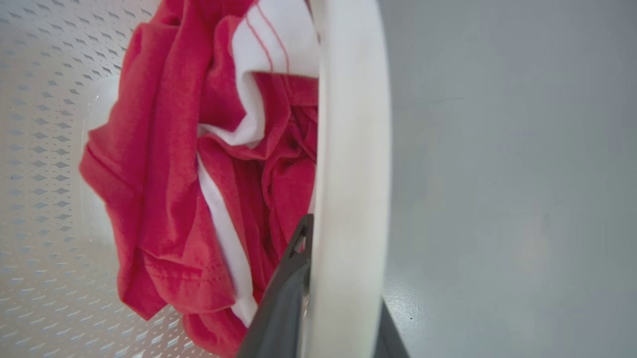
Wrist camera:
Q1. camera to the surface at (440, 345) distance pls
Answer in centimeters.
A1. Approximately 19.6 cm.

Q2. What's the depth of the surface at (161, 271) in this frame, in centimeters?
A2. Approximately 11.3 cm.

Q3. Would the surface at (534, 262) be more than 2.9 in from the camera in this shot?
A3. Yes.

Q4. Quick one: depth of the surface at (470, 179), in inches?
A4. Approximately 7.0 in.

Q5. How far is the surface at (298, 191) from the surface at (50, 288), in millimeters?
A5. Approximately 219 mm.

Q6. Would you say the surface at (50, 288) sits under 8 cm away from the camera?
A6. No.

